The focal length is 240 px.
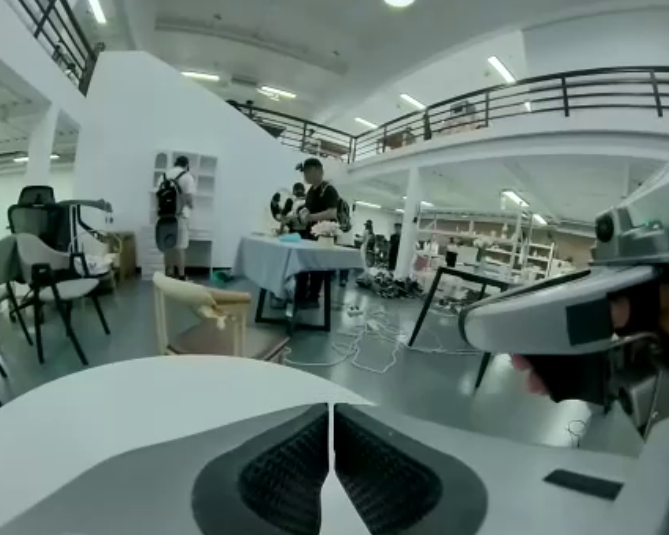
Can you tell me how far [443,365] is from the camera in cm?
174.0

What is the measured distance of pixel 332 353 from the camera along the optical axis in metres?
1.77

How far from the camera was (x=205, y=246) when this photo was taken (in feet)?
12.19

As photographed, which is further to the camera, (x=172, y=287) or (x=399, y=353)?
(x=399, y=353)

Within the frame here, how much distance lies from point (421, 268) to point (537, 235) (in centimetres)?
546.9

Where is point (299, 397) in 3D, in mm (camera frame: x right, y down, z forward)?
(-47, 174, 292)

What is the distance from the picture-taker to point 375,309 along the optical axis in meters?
3.06

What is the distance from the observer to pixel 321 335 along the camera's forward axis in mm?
2045

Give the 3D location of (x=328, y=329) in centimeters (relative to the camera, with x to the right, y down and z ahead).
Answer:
(-5.7, 56.9, 213.3)

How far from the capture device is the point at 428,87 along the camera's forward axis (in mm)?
6070

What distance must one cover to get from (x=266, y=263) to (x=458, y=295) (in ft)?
11.25

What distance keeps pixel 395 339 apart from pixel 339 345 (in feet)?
1.99

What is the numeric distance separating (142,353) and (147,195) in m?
2.91

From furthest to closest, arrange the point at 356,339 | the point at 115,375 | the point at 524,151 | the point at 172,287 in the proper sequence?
the point at 524,151 > the point at 356,339 > the point at 172,287 > the point at 115,375

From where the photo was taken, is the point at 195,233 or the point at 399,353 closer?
the point at 399,353

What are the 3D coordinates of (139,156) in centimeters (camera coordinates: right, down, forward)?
(-297.3, -177.2, 291.9)

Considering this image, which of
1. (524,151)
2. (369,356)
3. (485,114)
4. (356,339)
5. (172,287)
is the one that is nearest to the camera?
(172,287)

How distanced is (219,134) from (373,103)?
6328mm

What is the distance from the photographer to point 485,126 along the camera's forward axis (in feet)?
11.83

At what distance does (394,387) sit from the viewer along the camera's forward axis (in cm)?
139.4

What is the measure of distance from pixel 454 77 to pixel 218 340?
8067 millimetres

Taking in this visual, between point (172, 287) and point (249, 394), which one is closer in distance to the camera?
point (249, 394)

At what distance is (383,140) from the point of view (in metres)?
5.88
